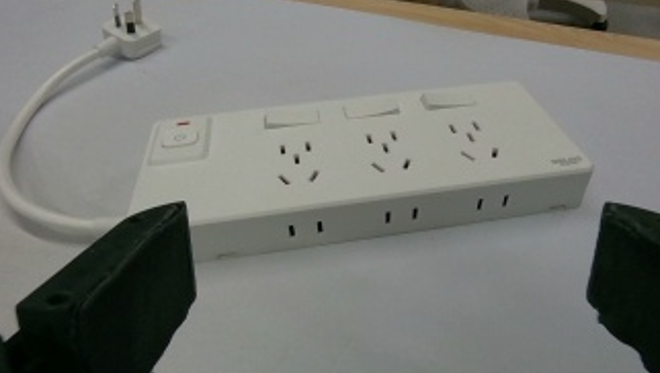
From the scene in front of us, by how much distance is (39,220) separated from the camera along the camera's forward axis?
21.6 centimetres

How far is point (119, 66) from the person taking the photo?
14.11 inches

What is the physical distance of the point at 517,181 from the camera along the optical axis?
19.8 cm

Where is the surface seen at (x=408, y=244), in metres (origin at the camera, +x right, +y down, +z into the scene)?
(0.036, 0.027, 0.203)

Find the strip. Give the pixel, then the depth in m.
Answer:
(367, 160), 0.212 m

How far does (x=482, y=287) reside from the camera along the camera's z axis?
0.598ft

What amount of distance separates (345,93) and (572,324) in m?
0.202

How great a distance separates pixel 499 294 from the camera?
179 mm

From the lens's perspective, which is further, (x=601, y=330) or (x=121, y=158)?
(x=121, y=158)

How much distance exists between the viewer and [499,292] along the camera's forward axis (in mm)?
180

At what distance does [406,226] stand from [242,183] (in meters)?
0.078

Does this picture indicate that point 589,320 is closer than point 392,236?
Yes

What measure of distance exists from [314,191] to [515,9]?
178.2cm

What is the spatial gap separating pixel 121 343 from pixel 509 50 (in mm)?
352

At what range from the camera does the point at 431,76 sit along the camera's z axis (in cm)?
31.8

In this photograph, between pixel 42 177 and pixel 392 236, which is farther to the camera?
pixel 42 177

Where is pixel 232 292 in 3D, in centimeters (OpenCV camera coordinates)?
(-4.1, 4.4, 18.9)

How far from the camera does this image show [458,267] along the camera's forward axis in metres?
0.191
